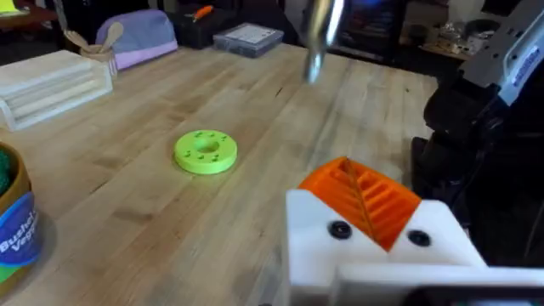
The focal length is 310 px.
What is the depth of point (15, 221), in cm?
24.6
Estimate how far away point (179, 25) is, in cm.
79.8
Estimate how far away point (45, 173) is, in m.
0.396
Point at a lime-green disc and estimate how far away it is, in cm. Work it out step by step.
Pixel: (206, 148)
Edge pixels: (174, 152), (236, 152)
Apparent span = 236 - 174 = 62 px
True span ~ 8.6 cm
Distance = focal length * true span / apparent span = 310 * 8.6 / 62 = 43.0 cm
